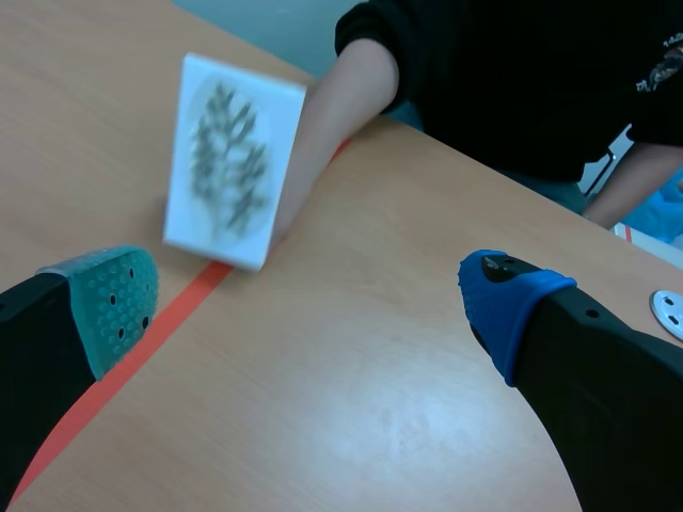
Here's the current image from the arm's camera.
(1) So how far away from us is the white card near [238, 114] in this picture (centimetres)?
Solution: About 31.8 cm from the camera.
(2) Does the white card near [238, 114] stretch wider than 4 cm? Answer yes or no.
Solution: Yes.
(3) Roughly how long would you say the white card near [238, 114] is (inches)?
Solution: It comes to about 6.0 in.
